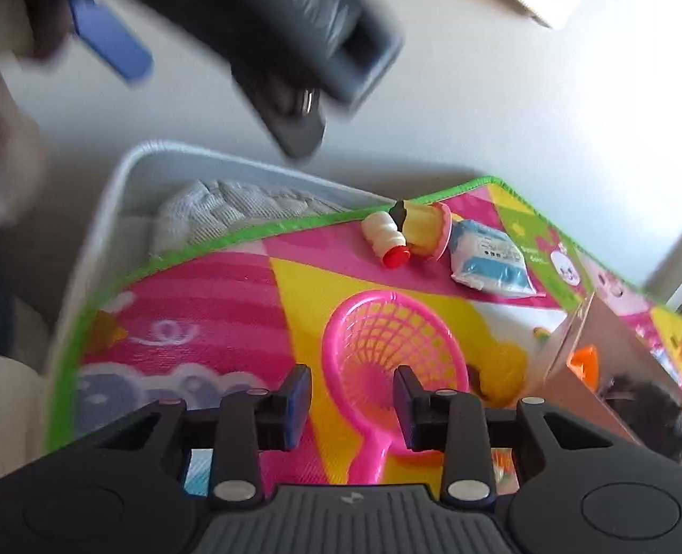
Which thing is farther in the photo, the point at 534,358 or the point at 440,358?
the point at 534,358

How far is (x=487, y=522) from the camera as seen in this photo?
0.157ft

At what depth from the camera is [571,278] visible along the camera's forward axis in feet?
1.764

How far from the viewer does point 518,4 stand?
1.312ft

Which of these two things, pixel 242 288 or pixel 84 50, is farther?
pixel 84 50

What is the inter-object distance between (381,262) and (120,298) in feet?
0.640

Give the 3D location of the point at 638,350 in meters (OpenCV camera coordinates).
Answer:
(0.291, 0.072, 0.305)

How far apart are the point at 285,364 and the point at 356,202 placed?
307mm

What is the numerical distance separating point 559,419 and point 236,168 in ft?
1.250

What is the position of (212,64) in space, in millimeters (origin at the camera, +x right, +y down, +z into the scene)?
(-145, -237, 381)

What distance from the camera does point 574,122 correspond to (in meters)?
0.551

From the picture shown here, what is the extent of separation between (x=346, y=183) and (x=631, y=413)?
1.417ft

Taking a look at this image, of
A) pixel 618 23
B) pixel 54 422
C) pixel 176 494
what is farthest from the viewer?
pixel 618 23

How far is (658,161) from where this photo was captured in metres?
0.668

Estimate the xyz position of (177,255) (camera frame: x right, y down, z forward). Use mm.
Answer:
(-91, -12, 210)

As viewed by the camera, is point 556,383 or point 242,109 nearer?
point 556,383

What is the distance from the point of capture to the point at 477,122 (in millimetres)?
515

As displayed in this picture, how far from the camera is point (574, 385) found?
0.184 metres

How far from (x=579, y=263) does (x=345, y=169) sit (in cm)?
41.4

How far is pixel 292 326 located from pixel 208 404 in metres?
0.071

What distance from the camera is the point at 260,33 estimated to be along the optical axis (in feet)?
0.204

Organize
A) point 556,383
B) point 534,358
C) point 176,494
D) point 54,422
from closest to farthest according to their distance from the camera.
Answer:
point 176,494, point 54,422, point 556,383, point 534,358

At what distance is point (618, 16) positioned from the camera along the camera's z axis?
42.0cm
